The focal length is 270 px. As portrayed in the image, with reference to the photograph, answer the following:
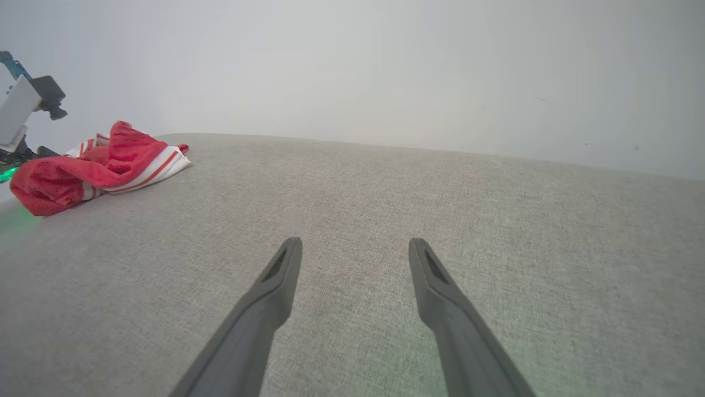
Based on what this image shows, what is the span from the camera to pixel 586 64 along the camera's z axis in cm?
35.5

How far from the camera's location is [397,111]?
0.49 metres

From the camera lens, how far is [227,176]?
11.22 inches

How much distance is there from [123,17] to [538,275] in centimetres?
93.9

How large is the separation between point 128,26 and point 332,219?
809 mm

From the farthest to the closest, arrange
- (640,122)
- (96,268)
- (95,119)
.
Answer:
1. (95,119)
2. (640,122)
3. (96,268)

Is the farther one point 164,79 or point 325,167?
point 164,79

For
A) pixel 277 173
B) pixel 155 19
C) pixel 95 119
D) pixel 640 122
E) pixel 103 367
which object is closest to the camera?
pixel 103 367

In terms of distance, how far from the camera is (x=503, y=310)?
0.13 meters

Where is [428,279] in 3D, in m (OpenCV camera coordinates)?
(0.025, 0.026, 0.087)

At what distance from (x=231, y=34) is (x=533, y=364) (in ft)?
2.18

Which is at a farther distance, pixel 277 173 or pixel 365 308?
pixel 277 173

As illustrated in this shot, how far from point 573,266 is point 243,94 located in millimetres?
647

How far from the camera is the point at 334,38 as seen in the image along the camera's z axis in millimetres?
470

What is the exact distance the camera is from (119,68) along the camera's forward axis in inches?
28.74

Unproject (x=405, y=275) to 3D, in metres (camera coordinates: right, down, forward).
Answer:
(0.031, 0.044, 0.156)

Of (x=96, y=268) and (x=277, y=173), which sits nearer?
(x=96, y=268)

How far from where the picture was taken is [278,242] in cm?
18.9

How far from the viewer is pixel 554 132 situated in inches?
16.18

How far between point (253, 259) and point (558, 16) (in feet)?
1.51

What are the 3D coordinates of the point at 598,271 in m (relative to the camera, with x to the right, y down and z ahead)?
(0.136, 0.041, 0.146)

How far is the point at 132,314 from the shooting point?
15.6cm

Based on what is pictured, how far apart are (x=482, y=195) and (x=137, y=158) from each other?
331 millimetres
